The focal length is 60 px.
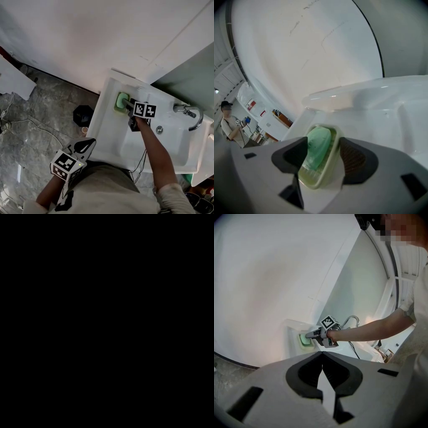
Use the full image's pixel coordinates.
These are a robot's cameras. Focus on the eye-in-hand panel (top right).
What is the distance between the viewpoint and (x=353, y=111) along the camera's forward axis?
133 millimetres

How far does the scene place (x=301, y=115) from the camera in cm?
22.0

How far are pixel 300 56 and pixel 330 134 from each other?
0.686 feet

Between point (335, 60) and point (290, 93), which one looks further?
point (290, 93)

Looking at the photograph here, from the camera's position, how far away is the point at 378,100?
96 millimetres

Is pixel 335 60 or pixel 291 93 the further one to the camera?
pixel 291 93

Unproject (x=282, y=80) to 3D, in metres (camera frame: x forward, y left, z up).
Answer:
(0.287, 0.201, 0.137)

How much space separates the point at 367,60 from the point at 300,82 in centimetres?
22.0

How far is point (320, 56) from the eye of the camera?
0.122 m

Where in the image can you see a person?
(229, 121)

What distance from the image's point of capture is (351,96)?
0.430ft

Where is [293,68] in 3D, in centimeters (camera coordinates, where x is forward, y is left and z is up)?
(19.2, 9.8, 13.3)

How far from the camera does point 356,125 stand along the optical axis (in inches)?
4.30

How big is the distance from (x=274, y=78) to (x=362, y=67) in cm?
43.3

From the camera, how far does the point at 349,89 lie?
133mm

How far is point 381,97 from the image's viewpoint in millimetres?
91

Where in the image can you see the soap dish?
(322, 178)

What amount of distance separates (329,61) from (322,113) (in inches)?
5.53

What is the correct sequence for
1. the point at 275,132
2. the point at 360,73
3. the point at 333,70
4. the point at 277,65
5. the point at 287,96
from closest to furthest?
1. the point at 360,73
2. the point at 333,70
3. the point at 277,65
4. the point at 287,96
5. the point at 275,132
